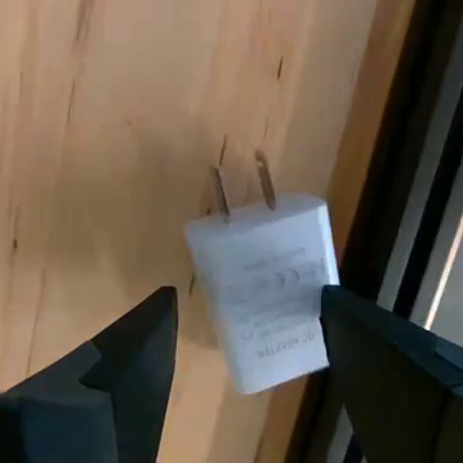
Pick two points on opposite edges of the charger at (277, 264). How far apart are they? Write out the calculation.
Real size ≈ 3.5 cm
Endpoints: (204, 291), (332, 245)
Apparent size = √((332 − 204)² + (291 − 245)²) = 136 px
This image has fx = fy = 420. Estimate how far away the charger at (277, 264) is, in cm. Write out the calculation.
Depth = focal length × real size / apparent size = 420 × 3.5 / 136 = 10.8 cm
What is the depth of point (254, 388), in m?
0.112
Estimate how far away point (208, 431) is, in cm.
14.1
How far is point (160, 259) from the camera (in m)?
0.124
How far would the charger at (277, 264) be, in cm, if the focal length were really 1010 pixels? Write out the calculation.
Depth = focal length × real size / apparent size = 1010 × 3.5 / 136 = 26.0 cm
